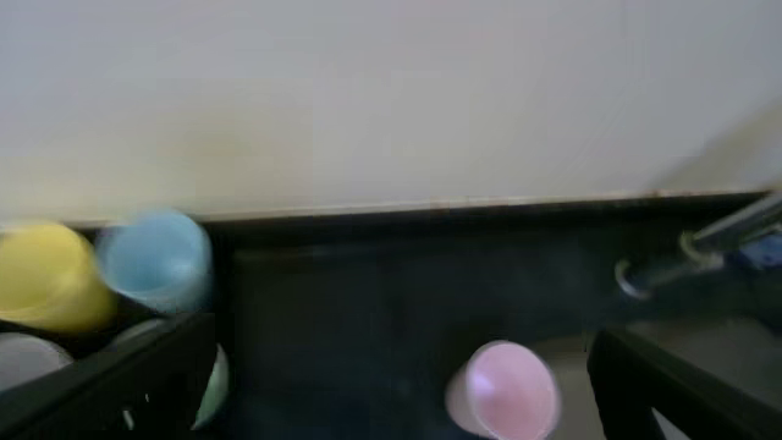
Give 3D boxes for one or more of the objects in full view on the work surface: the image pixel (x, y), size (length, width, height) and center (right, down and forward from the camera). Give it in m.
- blue cup: [159, 260]; [0.083, 0.077, 0.084]; [-0.195, 0.051, 0.342] m

